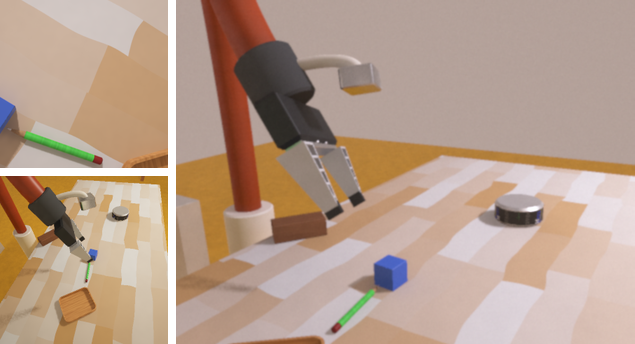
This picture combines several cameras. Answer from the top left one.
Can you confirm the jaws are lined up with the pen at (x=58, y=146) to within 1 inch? no
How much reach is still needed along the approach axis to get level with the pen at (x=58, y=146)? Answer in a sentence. For the fingertips to be even with the pen at (x=58, y=146), the arm must advance 10.2 centimeters.
